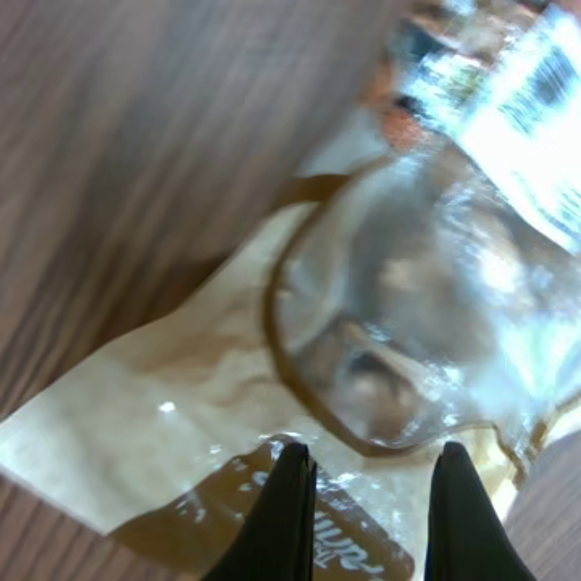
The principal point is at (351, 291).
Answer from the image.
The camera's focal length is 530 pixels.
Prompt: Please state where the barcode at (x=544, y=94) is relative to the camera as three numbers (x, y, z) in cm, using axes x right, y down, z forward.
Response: (4.8, -4.9, 13.0)

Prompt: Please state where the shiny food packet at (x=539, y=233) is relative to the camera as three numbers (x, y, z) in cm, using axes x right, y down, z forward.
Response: (5.2, -1.6, 14.3)

